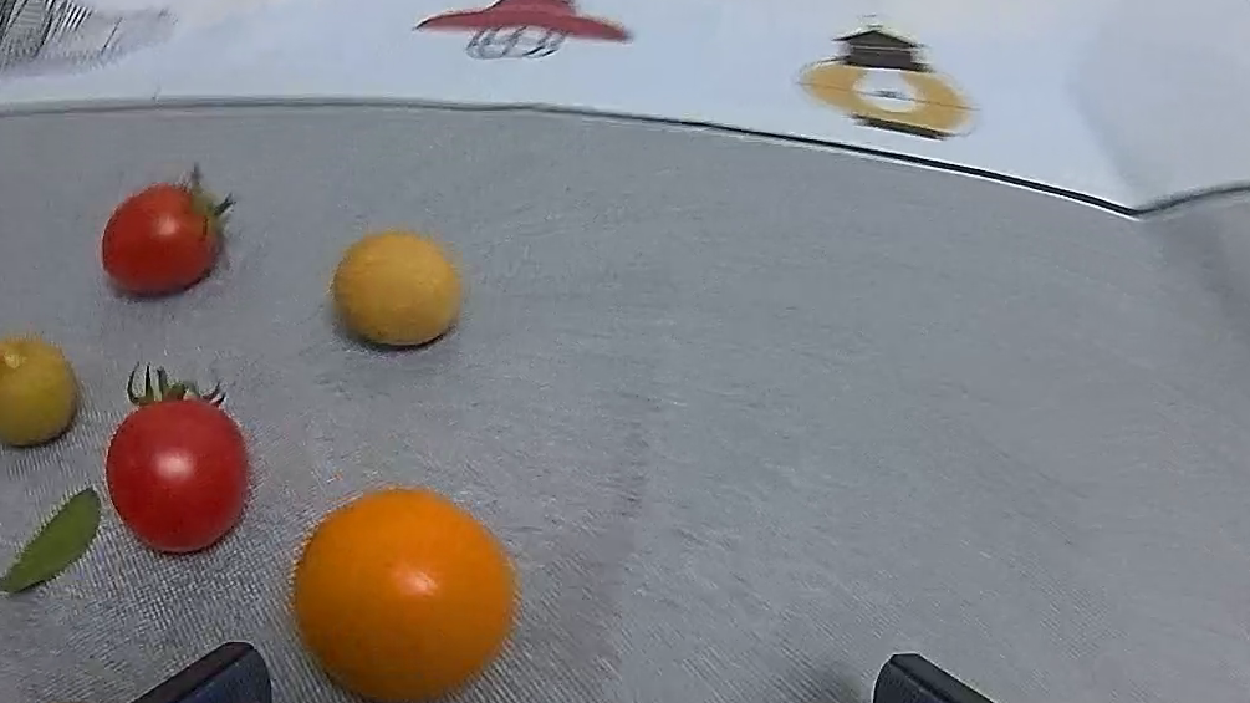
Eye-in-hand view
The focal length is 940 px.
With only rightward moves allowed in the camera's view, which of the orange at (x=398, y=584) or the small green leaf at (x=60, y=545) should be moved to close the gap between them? the small green leaf
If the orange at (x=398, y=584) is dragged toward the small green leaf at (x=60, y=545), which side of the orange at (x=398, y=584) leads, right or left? left
